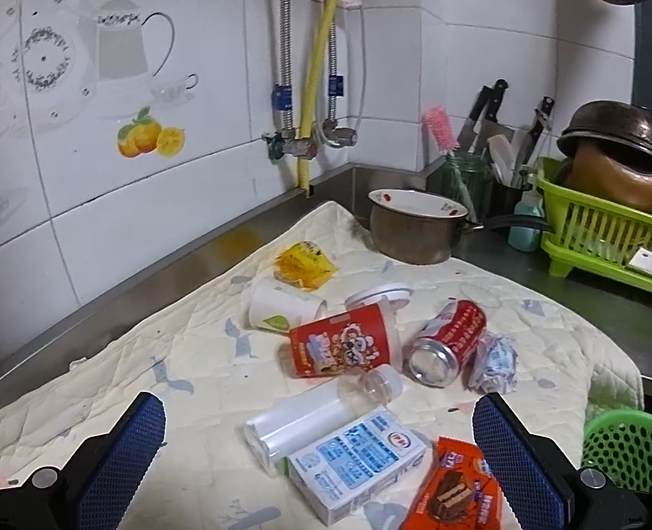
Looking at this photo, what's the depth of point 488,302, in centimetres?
55.5 cm

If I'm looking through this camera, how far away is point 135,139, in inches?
15.0 in

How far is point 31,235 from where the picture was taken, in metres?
0.294 m

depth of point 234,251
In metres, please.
0.546 m

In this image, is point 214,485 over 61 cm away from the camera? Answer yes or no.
no

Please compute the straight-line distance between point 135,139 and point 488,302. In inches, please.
21.1 in

